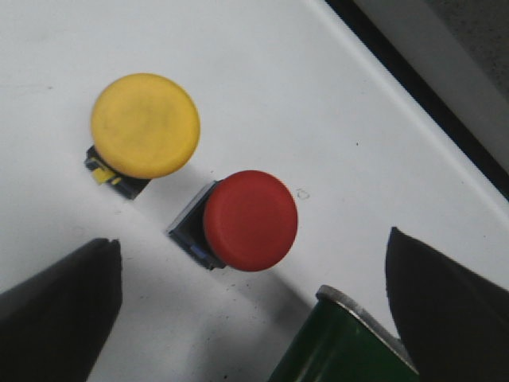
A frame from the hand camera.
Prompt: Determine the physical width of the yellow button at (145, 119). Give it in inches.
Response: My estimate is 1.5 inches.

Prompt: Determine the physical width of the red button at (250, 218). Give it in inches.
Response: My estimate is 1.5 inches.

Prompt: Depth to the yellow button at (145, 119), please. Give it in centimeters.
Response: It's 14.0 centimeters away.

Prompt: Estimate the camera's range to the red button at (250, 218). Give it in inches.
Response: Looks like 5.9 inches.

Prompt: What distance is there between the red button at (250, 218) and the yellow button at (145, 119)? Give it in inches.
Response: About 2.1 inches.

